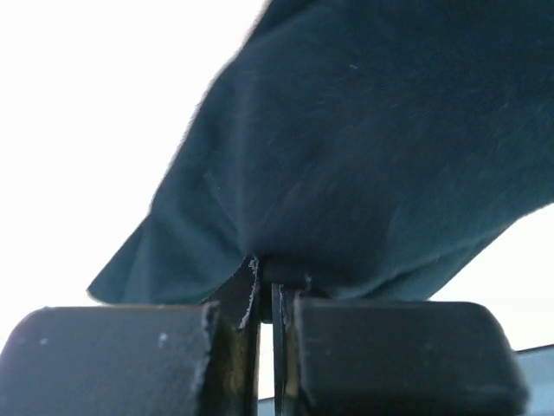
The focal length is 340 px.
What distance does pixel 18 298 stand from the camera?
26.9cm

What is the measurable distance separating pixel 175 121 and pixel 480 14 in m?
0.135

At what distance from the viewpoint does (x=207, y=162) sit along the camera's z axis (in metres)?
0.168

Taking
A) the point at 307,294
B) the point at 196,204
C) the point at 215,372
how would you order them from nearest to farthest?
the point at 215,372 < the point at 307,294 < the point at 196,204

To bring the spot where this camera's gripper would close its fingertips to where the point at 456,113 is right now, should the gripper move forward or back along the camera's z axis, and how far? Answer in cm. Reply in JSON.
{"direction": "back", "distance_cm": 1.9}

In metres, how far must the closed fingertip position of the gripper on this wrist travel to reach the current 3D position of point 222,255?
0.049

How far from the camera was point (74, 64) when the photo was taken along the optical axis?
164 mm

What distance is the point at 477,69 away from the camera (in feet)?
0.402

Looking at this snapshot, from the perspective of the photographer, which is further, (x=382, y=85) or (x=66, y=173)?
(x=66, y=173)

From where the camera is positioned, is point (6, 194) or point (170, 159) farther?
point (6, 194)

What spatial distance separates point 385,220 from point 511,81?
0.068m

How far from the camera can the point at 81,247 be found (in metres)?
0.228

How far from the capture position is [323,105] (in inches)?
5.43

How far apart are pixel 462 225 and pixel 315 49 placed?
99mm

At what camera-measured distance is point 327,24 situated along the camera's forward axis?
125mm

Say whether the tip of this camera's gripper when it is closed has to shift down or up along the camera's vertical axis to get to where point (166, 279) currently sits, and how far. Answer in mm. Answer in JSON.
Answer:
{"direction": "down", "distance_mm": 24}

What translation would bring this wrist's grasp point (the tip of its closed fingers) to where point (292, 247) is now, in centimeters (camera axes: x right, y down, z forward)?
(0.9, -0.3, -0.7)

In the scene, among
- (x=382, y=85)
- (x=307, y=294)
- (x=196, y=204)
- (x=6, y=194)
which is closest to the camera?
(x=307, y=294)

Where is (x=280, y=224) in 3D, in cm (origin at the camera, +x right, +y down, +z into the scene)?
(0.1, 0.6, 14.4)

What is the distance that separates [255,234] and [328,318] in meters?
0.114

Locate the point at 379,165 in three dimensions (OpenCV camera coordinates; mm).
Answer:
(42, -18, 141)

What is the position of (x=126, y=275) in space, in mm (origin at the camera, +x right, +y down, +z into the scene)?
(-103, 44, 230)

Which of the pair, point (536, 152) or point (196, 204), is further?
point (196, 204)

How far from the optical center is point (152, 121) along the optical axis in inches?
6.80

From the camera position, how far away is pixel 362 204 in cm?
14.5

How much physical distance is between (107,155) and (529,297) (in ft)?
0.831

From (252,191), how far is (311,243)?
3.4cm
